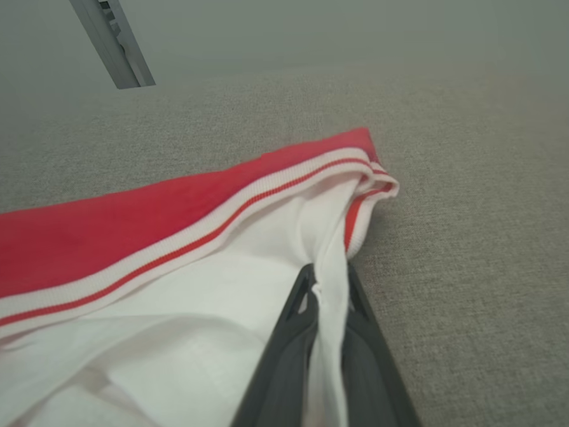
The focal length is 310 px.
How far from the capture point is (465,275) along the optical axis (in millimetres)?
125

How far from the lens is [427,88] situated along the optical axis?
0.251m

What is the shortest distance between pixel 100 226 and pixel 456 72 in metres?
0.296

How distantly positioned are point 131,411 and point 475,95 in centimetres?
28.8

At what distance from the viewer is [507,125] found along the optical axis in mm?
202

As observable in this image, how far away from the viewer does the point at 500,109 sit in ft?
0.712

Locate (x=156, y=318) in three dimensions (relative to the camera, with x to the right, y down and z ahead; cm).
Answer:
(-4.8, 4.0, 12.0)

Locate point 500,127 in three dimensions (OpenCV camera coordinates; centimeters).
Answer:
(14.5, -5.9, 20.0)

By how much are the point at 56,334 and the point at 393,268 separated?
0.139 metres

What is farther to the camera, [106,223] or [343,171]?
[106,223]

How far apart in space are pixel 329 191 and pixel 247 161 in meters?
0.098

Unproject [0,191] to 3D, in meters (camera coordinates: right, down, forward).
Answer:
(-0.175, -0.013, 0.211)

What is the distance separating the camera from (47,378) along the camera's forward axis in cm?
11.4

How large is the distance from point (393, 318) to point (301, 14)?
1.810 feet

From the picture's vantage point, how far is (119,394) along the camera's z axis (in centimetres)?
10.7

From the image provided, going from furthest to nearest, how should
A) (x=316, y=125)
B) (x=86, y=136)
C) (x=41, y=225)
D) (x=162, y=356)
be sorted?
(x=86, y=136)
(x=316, y=125)
(x=41, y=225)
(x=162, y=356)

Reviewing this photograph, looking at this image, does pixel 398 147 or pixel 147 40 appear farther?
pixel 147 40

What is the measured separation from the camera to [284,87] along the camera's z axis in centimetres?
28.5

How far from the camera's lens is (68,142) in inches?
9.86

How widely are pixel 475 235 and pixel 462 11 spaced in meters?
0.533

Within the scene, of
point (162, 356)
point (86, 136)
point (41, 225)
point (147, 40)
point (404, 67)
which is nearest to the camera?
point (162, 356)

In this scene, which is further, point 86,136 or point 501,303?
point 86,136

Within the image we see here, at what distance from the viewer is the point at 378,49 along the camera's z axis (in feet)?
1.818
